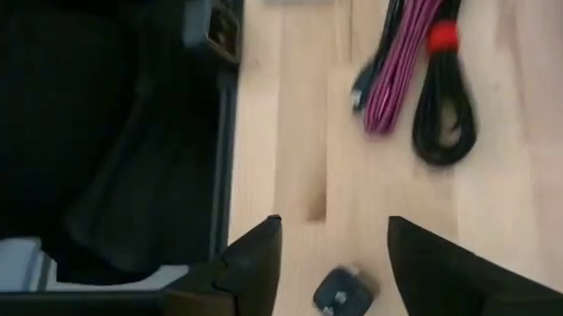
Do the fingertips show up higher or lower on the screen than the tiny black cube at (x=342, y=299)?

higher

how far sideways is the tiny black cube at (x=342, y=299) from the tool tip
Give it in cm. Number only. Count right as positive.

1.4

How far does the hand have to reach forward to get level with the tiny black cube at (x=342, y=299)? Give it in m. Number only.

0.065

